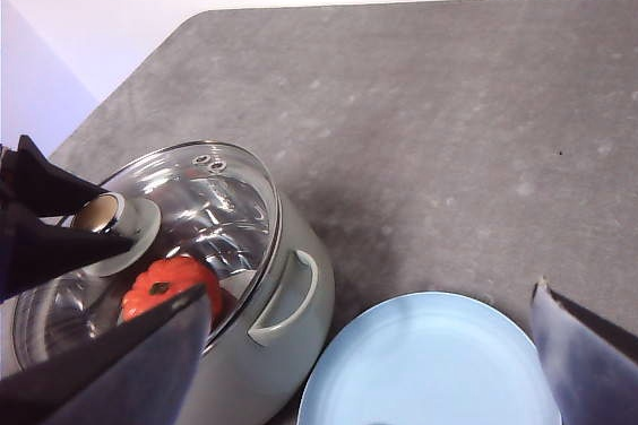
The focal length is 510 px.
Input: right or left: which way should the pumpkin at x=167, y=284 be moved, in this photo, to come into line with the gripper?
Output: Right.
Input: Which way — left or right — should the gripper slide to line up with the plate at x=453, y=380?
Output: Right.
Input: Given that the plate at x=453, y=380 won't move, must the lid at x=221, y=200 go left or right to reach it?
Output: Right.
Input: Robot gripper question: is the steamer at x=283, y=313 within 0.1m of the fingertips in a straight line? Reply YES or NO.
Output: NO.
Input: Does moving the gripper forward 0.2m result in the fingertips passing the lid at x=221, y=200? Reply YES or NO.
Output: NO.
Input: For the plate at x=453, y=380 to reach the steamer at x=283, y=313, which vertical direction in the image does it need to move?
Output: Up.
